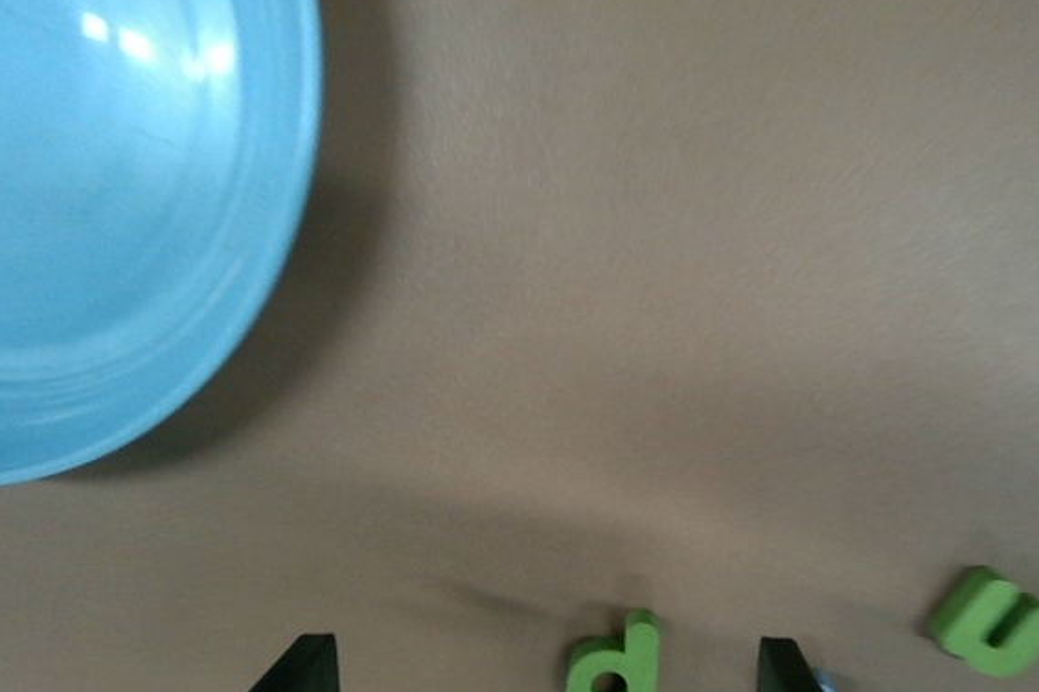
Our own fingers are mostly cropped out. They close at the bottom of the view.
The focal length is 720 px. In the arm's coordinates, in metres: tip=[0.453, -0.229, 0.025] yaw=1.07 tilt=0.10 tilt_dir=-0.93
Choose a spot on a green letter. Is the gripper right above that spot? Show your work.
Green letter: pixel (620, 663)
Going straight down, the gripper lands at: (559, 615)
Offset right in the picture ≈ 0.017 m
Offset up in the picture ≈ -0.010 m
Picture right, in the arm's axes = (cos(yaw), sin(yaw)) = (cos(1.07), sin(1.07)) = (0.480, 0.877)
Picture up, in the arm's axes = (-sin(yaw), cos(yaw)) = (-0.877, 0.480)
Move = offset right · picture right + offset up · picture up = 0.017 · (0.480, 0.877) + (-0.010) · (-0.877, 0.480) = (0.017, 0.010) m
New position = tip + move = (0.453, -0.229) + (0.017, 0.010) = (0.470, -0.219) m
Distance to move = √(0.017² + 0.010²) = 0.01972 m
Lined up (within 0.02 m)? 0.01972 < 0.02, so yes
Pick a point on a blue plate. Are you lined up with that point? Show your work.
Blue plate: pixel (159, 80)
Going straight down, the gripper lands at: (559, 615)
Offset right in the picture ≈ -0.089 m
Offset up in the picture ≈ 0.138 m
Picture right, in the arm's axes = (cos(yaw), sin(yaw)) = (cos(1.07), sin(1.07)) = (0.480, 0.877)
Picture up, in the arm's axes = (-sin(yaw), cos(yaw)) = (-0.877, 0.480)
Move = offset right · picture right + offset up · picture up = -0.089 · (0.480, 0.877) + 0.138 · (-0.877, 0.480) = (-0.164, -0.012) m
New position = tip + move = (0.453, -0.229) + (-0.164, -0.012) = (0.289, -0.241) m
Distance to move = √((-0.164)² + (-0.012)²) = 0.164 m
Lined up (within 0.02 m)? 0.164 ≥ 0.02, so no
